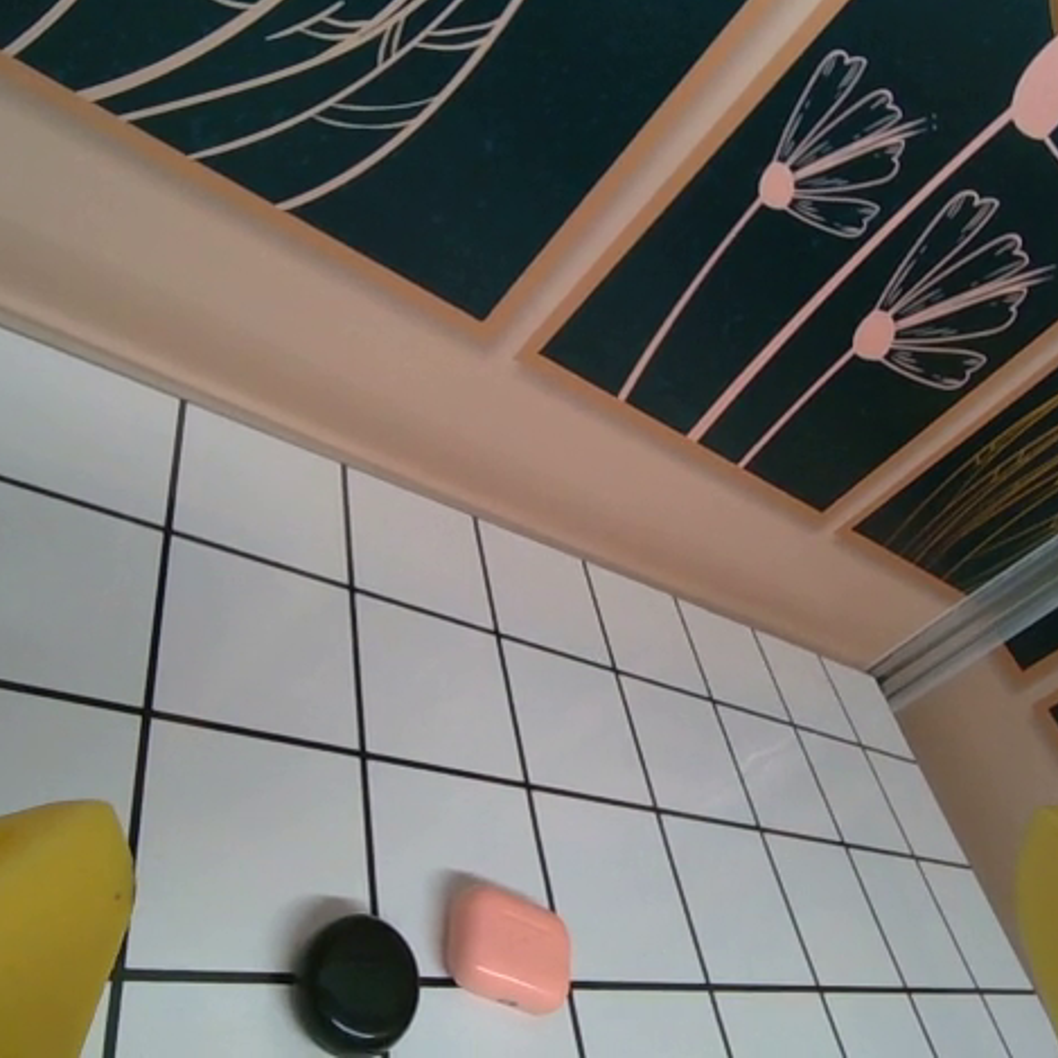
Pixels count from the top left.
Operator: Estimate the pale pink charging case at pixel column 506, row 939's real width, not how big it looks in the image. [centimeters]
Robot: Looks like 4.1 centimeters.
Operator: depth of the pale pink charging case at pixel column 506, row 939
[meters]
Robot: Approximately 0.377 meters.
